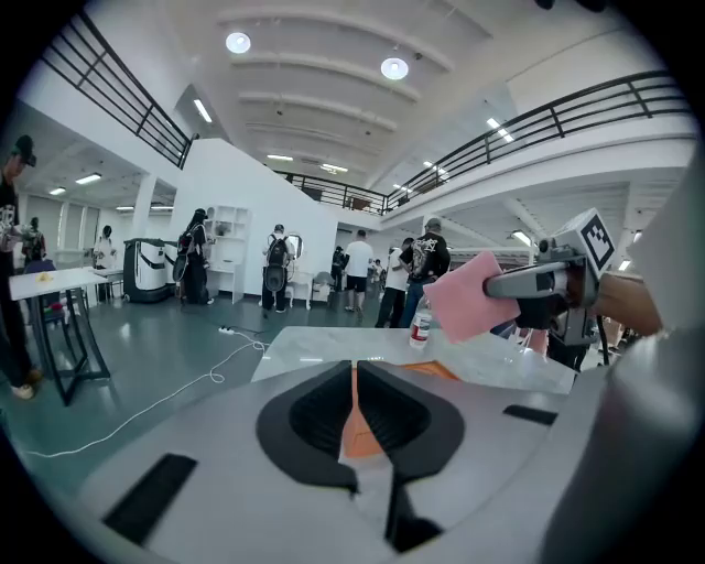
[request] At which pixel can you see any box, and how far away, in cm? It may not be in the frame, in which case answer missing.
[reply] <440, 371>, 33 cm
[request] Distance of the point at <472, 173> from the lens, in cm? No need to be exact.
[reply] about 210 cm
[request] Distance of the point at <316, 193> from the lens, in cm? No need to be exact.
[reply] about 509 cm
